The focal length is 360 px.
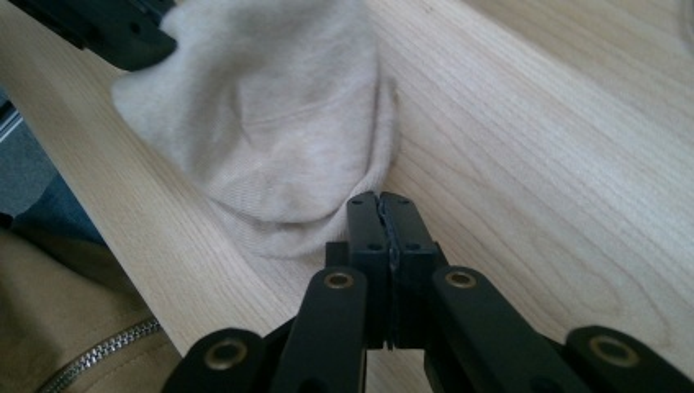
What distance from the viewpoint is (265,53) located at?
113 mm

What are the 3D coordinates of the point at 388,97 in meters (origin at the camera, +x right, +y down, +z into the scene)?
(0.014, -0.033, 0.120)

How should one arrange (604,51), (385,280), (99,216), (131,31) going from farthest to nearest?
(99,216), (604,51), (131,31), (385,280)

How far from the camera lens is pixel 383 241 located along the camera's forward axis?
69 mm

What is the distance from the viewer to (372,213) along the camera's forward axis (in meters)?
0.082

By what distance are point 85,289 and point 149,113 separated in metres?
0.134

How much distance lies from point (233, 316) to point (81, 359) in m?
0.096

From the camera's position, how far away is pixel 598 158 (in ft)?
0.374

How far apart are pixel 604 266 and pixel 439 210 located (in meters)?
0.052

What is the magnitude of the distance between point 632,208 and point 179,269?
6.25 inches

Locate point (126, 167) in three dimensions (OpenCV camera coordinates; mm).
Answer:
(-97, -13, 156)

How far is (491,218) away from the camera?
11.7 cm

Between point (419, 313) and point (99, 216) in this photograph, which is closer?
point (419, 313)

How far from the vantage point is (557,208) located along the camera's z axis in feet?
0.373

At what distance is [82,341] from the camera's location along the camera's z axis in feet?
0.557

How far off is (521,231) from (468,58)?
66mm

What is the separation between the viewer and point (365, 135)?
0.108 m

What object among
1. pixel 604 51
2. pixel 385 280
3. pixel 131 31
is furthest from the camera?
pixel 604 51

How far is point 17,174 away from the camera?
106.3 centimetres

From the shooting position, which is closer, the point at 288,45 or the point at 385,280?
the point at 385,280

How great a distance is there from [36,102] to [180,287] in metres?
0.130

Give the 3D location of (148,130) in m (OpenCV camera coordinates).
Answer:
(-0.061, -0.020, 0.109)

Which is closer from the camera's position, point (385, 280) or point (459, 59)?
point (385, 280)
